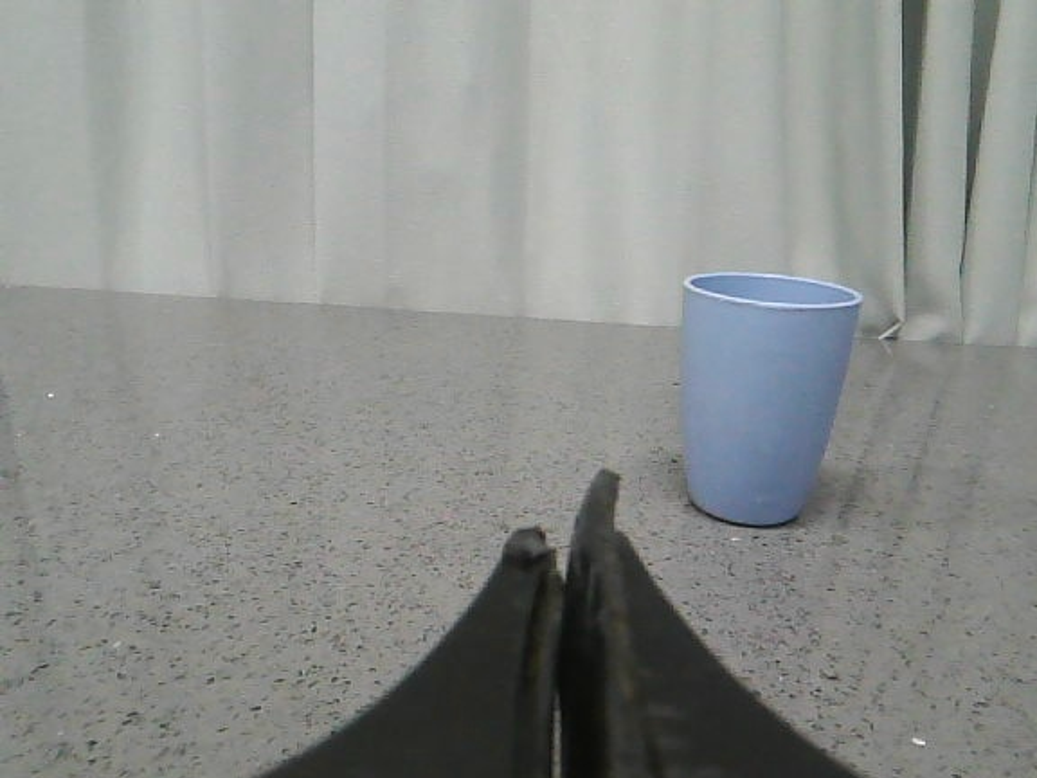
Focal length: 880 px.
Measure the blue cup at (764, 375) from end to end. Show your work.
Actual size ≈ 12.2 cm
Edge pixels: (750, 524), (774, 275)
Size in pixels = √((774 - 750)² + (524 - 275)²) = 250 px
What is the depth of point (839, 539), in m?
0.400
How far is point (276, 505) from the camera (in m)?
0.397
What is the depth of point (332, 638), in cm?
30.1
